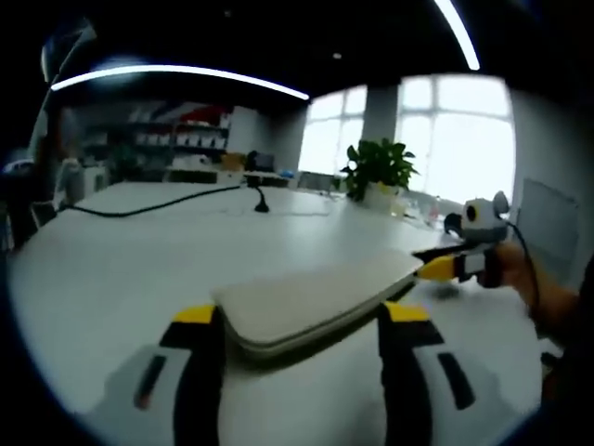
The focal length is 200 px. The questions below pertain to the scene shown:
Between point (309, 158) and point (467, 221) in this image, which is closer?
point (467, 221)

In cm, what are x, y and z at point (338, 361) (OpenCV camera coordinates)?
(2.3, 9.2, 10.1)

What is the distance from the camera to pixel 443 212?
187.7 cm

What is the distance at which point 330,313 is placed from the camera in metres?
0.114

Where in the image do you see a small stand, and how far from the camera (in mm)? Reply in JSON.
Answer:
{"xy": [262, 207], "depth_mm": 460}

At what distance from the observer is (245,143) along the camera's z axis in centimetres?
461.2

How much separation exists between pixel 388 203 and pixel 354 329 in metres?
0.782

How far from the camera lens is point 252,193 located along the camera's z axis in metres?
0.744

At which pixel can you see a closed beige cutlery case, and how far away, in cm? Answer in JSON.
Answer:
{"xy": [316, 299], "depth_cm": 12.4}

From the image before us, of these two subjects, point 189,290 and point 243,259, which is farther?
point 243,259

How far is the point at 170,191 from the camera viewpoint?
0.552 metres

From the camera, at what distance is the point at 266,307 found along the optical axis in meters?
0.106

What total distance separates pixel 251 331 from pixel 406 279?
0.162m

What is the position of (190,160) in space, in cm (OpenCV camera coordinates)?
(-169.5, -92.1, 249.8)

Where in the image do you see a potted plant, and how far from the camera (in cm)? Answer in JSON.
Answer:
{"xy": [376, 169], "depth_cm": 88.8}

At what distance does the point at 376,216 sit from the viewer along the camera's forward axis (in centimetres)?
69.8

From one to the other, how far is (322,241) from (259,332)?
0.258 m

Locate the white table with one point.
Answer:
(111,260)

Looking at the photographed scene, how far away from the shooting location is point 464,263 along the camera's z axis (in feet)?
0.550

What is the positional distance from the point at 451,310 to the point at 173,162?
321.1 cm

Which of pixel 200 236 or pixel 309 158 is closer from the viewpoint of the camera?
pixel 200 236
